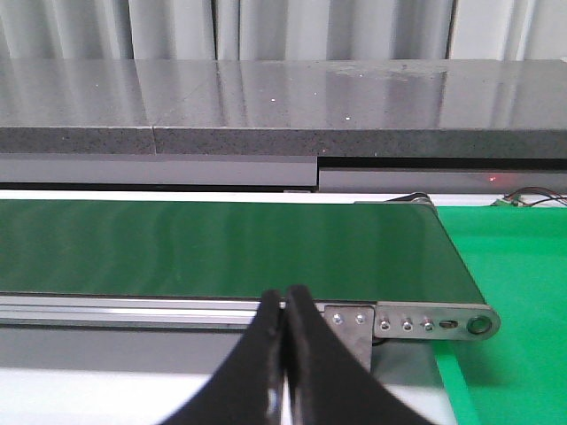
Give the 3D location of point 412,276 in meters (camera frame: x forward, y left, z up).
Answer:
(0.321, -0.097, -0.055)

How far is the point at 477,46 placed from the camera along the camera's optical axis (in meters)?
1.058

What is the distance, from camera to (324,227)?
1.272ft

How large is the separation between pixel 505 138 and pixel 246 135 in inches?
12.94

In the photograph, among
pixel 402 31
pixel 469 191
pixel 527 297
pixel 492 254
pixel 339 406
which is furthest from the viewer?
pixel 402 31

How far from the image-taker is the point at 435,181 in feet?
1.980

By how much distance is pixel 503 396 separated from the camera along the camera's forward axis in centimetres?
30.6

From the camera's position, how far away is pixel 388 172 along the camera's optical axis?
0.602 metres

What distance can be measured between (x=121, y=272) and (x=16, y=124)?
15.75 inches

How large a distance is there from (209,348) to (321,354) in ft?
0.978

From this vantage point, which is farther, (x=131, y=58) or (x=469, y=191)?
(x=131, y=58)

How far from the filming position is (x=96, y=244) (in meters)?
0.366

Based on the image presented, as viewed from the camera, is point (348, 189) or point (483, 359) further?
point (348, 189)

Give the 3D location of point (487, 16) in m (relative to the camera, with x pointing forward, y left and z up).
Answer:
(1.026, -0.482, 0.433)

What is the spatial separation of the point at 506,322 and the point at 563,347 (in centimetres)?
4.3

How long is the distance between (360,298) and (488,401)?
11.4 centimetres

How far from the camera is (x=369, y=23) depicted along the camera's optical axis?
1045mm

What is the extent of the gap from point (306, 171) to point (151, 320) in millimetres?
348

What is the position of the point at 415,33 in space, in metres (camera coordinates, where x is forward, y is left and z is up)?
(1.062, -0.327, 0.408)

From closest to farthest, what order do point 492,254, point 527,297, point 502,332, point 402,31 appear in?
point 502,332
point 527,297
point 492,254
point 402,31

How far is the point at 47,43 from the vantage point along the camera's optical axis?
3.728 feet

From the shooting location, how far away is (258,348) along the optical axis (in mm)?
83

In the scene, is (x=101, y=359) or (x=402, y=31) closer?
(x=101, y=359)
